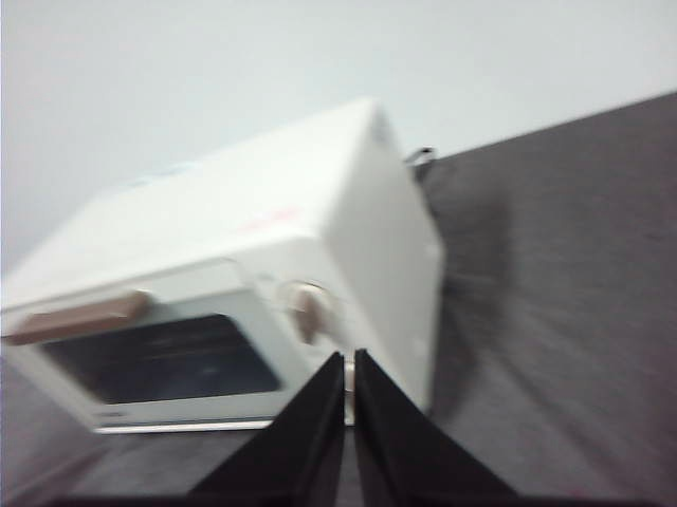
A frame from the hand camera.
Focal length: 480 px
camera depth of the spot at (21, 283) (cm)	41
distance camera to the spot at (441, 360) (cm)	42
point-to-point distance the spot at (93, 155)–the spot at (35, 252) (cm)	47
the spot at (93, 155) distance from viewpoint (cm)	88
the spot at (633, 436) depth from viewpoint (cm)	31
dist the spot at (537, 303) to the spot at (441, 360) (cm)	10
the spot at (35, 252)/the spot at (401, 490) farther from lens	spot at (35, 252)
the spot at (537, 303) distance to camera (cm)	43
